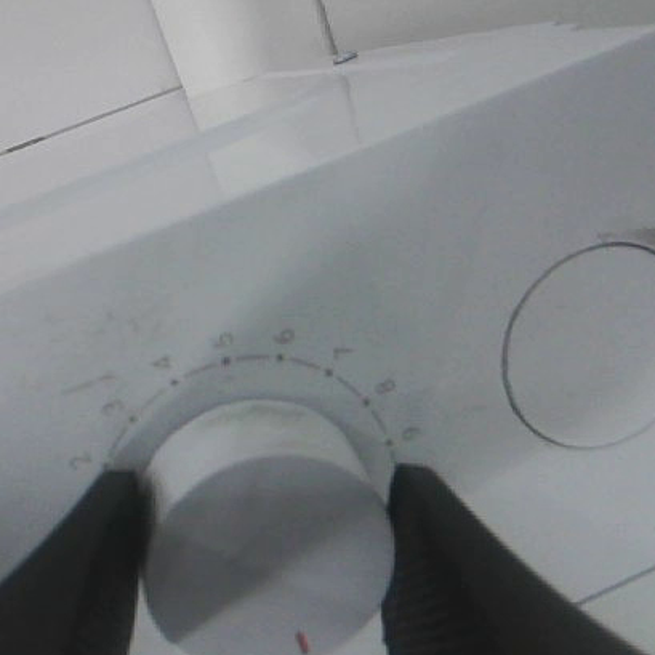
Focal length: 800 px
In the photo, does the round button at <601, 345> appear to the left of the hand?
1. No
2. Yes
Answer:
1
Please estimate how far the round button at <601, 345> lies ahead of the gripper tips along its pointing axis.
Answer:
2.1 cm
